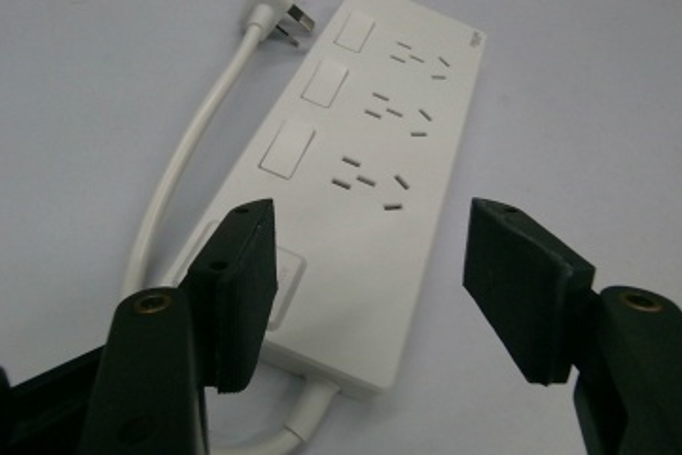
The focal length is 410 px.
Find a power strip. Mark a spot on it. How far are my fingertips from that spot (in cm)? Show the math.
Where the fingertips would meet: at (381, 235), depth ≈ 11.2 cm
Power strip: at (349, 156), depth ≈ 17.7 cm
Ahead = object depth − fingertip depth = 17.7 − 11.2 = 6.5 cm
Right of the fingertips ≈ -0.8 cm
Down from the fingertips ≈ -3.3 cm
Total distance = √(ahead² + right² + down²) = √(6.5² + (-0.8)² + (-3.3)²) = 7.3 cm
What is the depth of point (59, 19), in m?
0.21
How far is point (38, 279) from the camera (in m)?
0.15
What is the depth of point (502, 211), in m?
0.10
